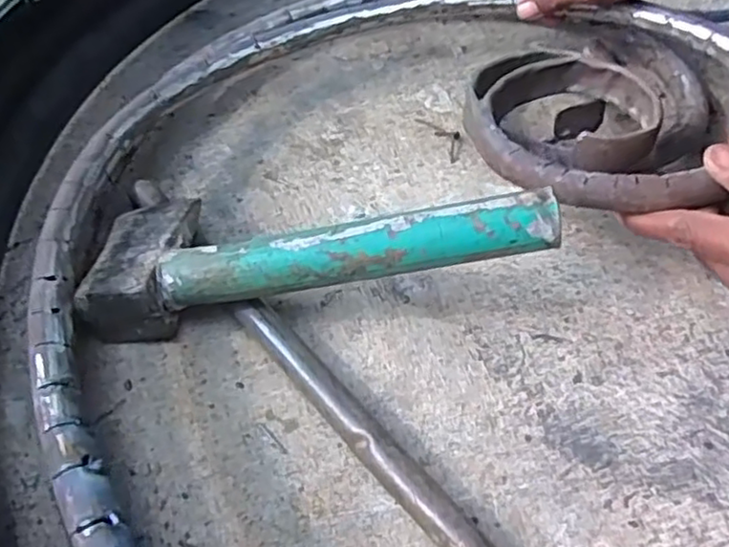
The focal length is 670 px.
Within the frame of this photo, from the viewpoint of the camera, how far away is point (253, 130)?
52.2 centimetres

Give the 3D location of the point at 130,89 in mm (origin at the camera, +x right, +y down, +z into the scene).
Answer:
(-202, -158, 573)

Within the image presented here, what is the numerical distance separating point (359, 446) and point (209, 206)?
22.1 cm

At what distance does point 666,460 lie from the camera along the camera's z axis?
1.087 ft

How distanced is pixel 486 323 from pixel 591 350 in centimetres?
5.9

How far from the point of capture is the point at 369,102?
54.0 centimetres

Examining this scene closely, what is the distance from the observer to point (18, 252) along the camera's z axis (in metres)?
0.442

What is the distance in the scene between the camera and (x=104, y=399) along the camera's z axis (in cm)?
36.2

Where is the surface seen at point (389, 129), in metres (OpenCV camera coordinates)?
(0.019, -0.111, 0.518)

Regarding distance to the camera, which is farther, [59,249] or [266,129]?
[266,129]

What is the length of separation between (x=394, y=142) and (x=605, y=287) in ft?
0.623

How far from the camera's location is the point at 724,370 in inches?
14.36

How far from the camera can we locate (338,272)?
1.148 ft

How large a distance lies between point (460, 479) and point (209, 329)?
16.6 centimetres

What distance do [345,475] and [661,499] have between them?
5.86 inches

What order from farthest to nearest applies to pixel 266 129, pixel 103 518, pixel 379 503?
pixel 266 129 → pixel 379 503 → pixel 103 518

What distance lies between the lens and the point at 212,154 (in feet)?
1.656

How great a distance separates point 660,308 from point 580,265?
52 millimetres

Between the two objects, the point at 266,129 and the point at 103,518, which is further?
the point at 266,129

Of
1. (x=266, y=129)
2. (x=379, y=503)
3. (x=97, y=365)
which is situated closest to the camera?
(x=379, y=503)

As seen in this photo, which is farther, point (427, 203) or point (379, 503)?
point (427, 203)

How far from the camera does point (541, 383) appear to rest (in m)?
0.362

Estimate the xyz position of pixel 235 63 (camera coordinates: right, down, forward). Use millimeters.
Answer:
(-96, -156, 496)
